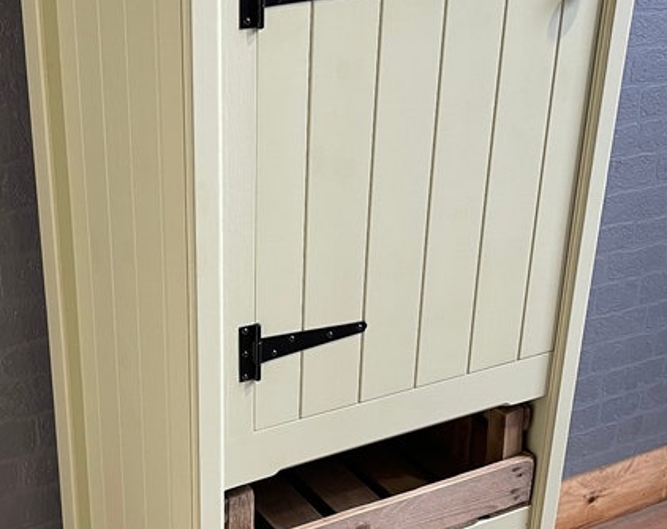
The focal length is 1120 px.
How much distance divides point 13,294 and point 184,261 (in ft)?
1.96

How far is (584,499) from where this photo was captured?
283 centimetres

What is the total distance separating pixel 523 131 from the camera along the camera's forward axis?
1552 mm

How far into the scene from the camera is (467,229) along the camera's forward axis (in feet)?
5.09

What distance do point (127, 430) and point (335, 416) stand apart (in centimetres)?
33

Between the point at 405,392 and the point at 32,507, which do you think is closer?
the point at 405,392

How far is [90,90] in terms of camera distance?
5.00 feet

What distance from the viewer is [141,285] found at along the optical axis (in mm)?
1469

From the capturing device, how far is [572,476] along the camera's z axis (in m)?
2.78

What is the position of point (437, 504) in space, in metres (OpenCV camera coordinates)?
(0.16, 0.36, 1.70)

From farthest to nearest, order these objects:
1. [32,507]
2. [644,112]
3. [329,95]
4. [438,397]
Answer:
[644,112], [32,507], [438,397], [329,95]

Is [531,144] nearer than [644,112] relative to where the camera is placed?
Yes

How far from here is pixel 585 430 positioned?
9.07ft

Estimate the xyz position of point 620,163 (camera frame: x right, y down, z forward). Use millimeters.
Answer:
(626, -220, 2518)

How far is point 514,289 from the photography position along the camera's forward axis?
1.65m

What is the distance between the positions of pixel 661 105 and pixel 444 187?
1195mm

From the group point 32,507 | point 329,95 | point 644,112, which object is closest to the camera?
point 329,95

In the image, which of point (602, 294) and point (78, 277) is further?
point (602, 294)

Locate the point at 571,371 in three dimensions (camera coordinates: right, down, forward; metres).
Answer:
(0.37, 0.17, 1.75)

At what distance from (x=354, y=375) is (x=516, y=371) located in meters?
0.31

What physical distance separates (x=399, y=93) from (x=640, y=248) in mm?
1397

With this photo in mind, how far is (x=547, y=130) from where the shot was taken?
1.58 m

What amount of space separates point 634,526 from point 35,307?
174cm
